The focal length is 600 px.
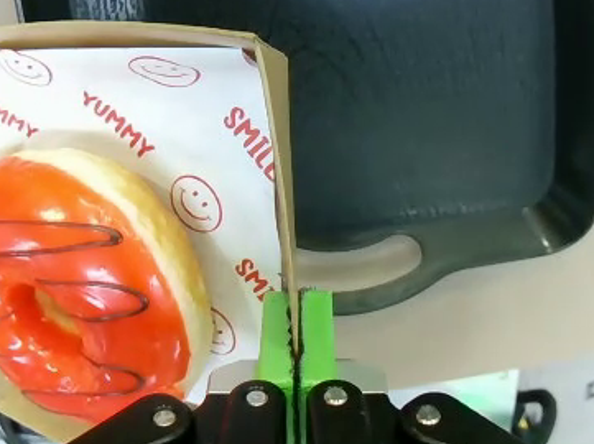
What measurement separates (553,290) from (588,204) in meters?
0.077

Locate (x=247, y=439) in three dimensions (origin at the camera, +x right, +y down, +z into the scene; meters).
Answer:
(-0.008, 0.036, 0.093)

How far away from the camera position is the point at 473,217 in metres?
0.334

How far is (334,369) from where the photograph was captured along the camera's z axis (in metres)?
0.119

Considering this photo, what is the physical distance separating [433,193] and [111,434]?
0.262 meters

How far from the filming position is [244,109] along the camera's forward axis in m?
0.140

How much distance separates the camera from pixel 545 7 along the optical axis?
11.12 inches

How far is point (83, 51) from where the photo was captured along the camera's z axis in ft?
0.449

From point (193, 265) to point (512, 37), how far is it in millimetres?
221

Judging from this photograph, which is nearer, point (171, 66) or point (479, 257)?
point (171, 66)

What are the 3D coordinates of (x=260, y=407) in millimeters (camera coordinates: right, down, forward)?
(-6, 33, 103)

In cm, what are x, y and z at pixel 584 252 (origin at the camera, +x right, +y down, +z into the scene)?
(18.4, 2.2, 35.2)

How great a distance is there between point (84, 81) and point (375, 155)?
20.1 centimetres

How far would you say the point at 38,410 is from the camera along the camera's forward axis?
0.195 meters

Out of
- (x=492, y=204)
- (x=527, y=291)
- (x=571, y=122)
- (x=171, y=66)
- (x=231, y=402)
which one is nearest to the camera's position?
(x=231, y=402)

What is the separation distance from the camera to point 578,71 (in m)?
0.287

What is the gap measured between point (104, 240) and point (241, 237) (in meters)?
0.036

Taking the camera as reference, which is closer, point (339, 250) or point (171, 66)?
point (171, 66)

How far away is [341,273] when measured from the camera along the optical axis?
1.118ft

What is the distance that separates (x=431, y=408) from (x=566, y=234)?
0.253 m

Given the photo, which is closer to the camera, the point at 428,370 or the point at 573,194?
the point at 573,194

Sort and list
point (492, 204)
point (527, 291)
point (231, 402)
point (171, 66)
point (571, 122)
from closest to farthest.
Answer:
point (231, 402) < point (171, 66) < point (571, 122) < point (492, 204) < point (527, 291)

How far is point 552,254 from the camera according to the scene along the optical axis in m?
0.320
